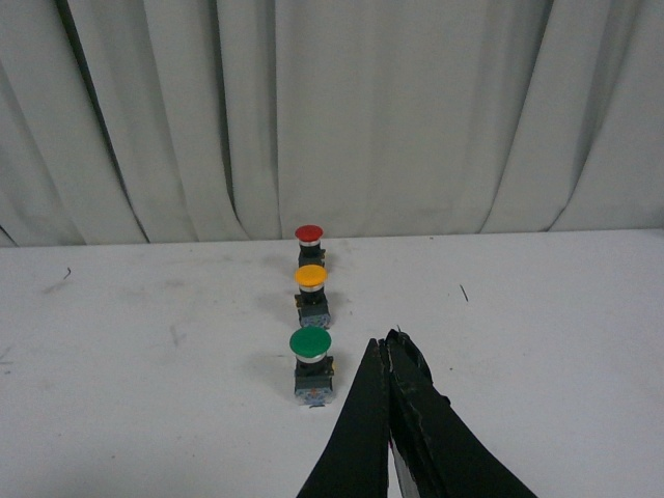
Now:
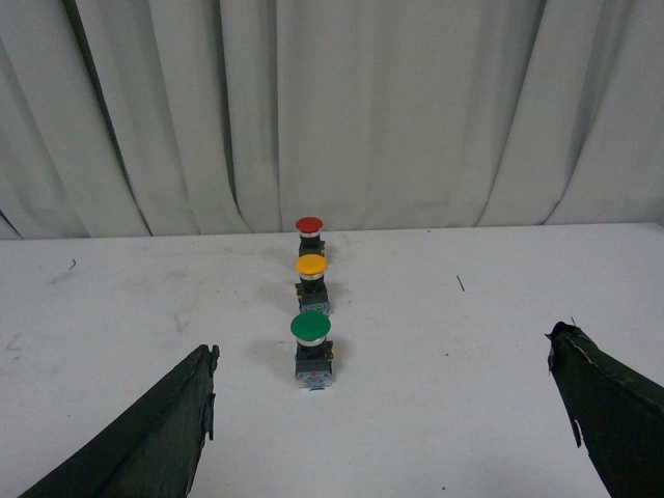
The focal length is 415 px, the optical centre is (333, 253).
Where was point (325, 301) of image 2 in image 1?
[325, 313]
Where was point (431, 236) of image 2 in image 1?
[433, 243]
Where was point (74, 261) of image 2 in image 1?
[69, 270]
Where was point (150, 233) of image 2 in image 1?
[148, 241]
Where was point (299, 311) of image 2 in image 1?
[298, 324]
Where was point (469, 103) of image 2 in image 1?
[473, 108]
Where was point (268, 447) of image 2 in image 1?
[266, 469]
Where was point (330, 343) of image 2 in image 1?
[330, 359]
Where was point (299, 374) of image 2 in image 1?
[298, 390]
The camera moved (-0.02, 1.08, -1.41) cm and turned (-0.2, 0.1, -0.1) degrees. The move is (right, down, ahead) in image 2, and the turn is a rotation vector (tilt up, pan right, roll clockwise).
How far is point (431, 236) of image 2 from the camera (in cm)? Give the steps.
Match in image 1: (433, 243)
Lens distortion: small
Without the rotation = (433, 243) rotated by (0.2, -0.1, 0.1) degrees = (432, 242)
Parallax in y = 242 − 236 = 6 px, too small to triangulate
Depth by eye ≈ 68.0 cm
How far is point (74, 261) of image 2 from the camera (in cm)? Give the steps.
Match in image 1: (69, 270)
Lens distortion: small
Without the rotation = (69, 270) rotated by (0.2, -0.1, 0.1) degrees = (68, 268)
Parallax in y = 268 − 261 = 7 px, too small to triangulate
Depth by eye ≈ 64.7 cm
